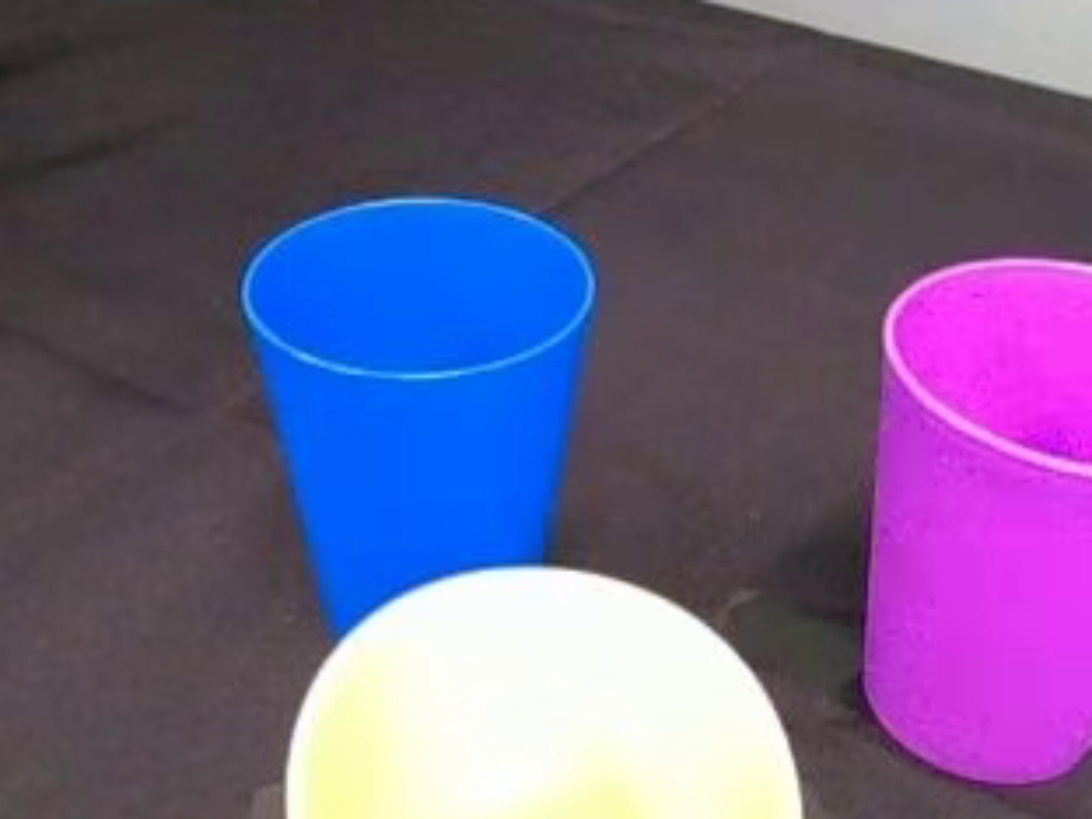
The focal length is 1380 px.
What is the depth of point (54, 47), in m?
0.569
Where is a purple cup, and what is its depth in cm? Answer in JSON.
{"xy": [1086, 425], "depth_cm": 26.0}
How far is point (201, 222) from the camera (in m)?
0.443
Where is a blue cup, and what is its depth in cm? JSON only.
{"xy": [418, 323], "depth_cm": 28.7}
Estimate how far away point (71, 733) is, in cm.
27.1
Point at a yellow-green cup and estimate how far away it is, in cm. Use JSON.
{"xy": [544, 803], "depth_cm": 17.8}
